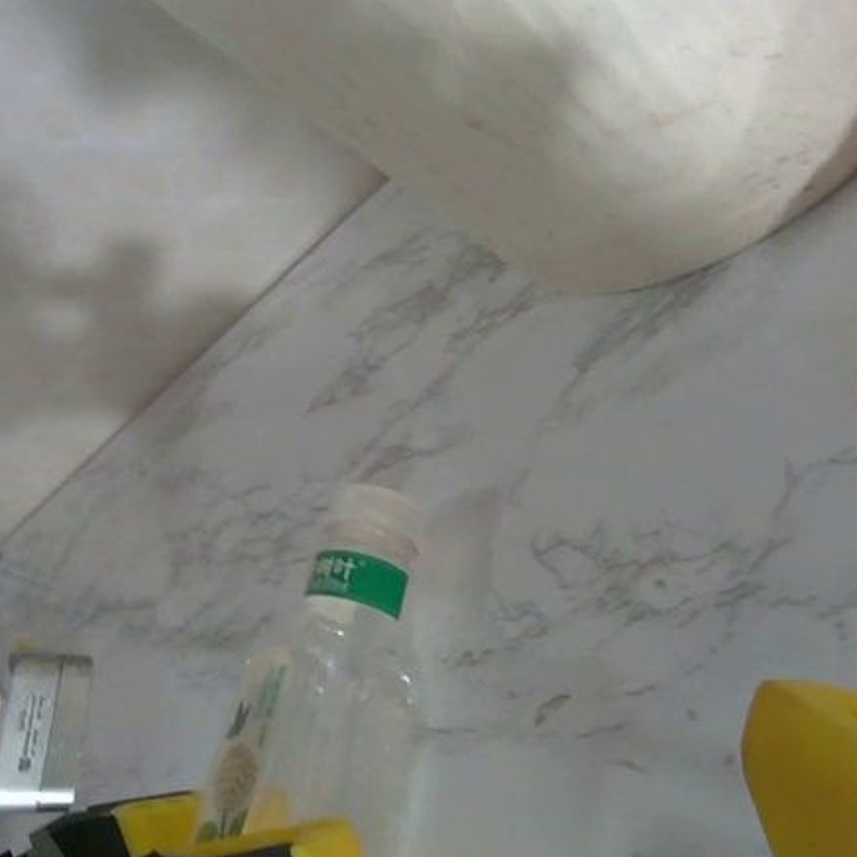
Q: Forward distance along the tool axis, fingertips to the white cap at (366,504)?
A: about 7.6 in
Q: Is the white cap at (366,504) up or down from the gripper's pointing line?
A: down
